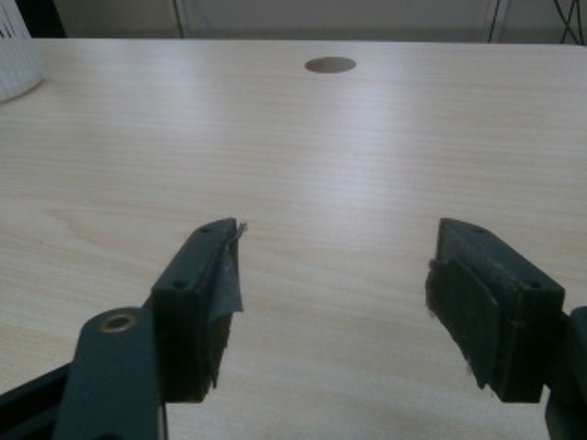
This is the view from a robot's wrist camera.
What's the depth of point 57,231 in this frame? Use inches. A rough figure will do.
9in

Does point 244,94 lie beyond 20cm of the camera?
yes

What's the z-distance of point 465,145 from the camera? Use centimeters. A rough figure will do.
26cm

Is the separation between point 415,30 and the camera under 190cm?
yes

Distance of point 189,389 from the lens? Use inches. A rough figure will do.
3in

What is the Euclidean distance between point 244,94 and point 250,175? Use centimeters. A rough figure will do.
13cm

